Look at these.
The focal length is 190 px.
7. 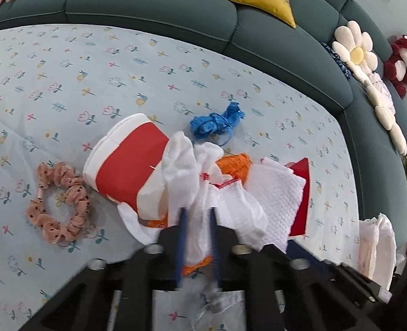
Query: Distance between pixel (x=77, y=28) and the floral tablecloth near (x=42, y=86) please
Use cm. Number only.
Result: 16.1
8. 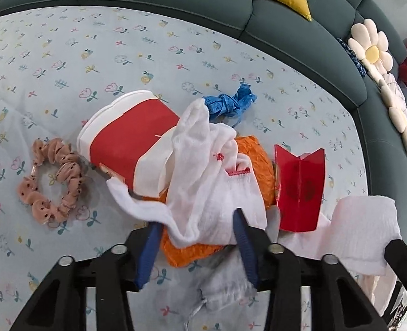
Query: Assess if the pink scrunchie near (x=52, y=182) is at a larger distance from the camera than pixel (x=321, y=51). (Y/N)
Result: N.
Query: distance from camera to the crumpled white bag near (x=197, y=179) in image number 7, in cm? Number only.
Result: 12.3
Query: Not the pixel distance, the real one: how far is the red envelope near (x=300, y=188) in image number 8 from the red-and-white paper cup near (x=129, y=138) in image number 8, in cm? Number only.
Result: 17.6
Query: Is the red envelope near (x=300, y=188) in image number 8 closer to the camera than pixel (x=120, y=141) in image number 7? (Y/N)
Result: N.
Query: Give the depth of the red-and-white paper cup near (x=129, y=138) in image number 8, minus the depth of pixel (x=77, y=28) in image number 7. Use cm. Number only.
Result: -9.2
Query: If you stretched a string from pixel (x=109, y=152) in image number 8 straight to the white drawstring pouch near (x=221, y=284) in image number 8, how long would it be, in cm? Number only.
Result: 15.1
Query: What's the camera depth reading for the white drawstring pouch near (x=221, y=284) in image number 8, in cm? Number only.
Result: 15.2
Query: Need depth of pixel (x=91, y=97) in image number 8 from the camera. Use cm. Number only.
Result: 17.1
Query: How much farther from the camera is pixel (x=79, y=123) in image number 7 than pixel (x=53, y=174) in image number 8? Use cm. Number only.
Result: 4.2
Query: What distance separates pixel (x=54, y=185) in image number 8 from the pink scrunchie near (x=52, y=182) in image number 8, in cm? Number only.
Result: 0.3
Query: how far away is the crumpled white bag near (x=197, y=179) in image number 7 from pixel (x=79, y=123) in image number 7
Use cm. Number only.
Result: 15.7
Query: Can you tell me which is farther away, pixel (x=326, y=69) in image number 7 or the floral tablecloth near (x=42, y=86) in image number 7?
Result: pixel (x=326, y=69) in image number 7
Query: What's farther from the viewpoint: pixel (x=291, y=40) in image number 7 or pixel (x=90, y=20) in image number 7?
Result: pixel (x=291, y=40) in image number 7
